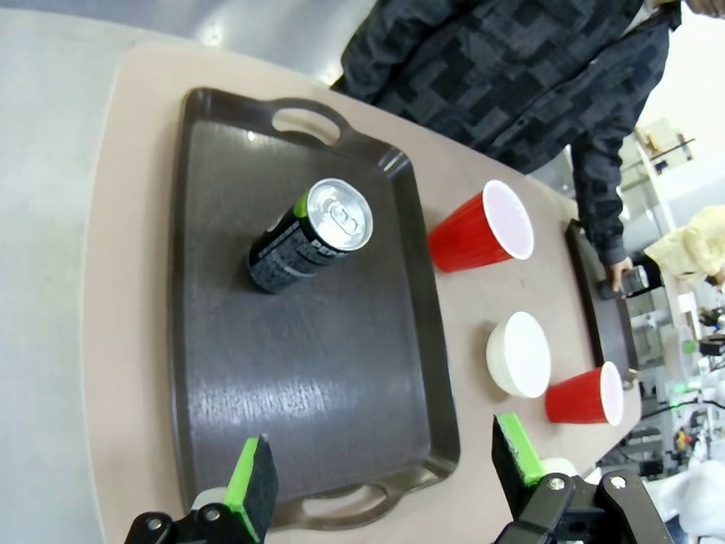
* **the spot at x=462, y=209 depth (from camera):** 45.8 cm
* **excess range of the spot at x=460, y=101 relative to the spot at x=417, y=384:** 17.0 cm
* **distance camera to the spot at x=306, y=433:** 34.3 cm
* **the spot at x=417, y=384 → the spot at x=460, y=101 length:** 44.9 cm
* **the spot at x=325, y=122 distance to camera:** 46.2 cm
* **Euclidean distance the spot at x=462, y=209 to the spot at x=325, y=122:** 19.0 cm
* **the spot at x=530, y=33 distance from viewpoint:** 49.6 cm
